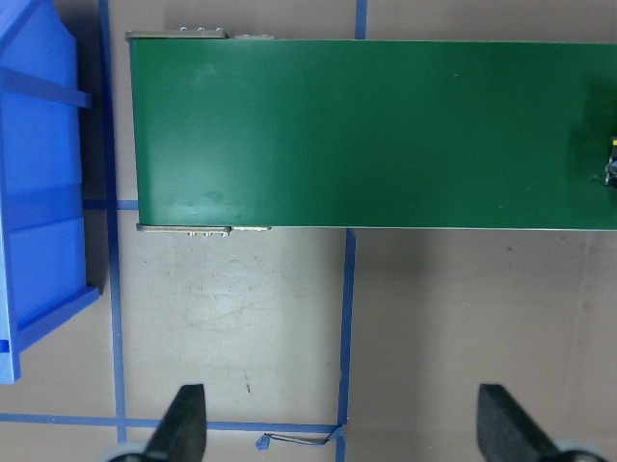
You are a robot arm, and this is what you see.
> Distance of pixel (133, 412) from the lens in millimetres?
Roughly 485mm from the viewpoint.
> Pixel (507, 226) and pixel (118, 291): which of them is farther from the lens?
My answer is pixel (118, 291).
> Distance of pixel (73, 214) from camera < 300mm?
Nope.
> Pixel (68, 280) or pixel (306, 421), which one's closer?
It looks like pixel (68, 280) is nearer.
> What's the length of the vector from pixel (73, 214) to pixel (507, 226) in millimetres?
Approximately 396mm.
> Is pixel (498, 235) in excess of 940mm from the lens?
Nope.
